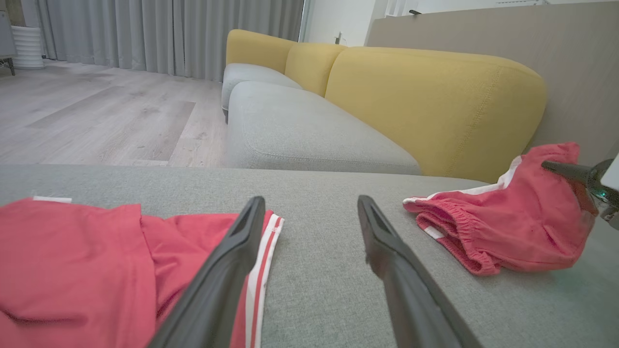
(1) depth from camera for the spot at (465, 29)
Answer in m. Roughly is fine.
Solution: About 0.98 m.
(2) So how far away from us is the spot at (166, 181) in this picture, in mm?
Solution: About 304 mm.
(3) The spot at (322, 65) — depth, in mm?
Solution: About 1598 mm.
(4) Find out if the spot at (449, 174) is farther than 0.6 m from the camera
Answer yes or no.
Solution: Yes.
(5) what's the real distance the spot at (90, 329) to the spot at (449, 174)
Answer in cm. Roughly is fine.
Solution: About 82 cm.
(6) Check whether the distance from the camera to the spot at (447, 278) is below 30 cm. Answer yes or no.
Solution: Yes.
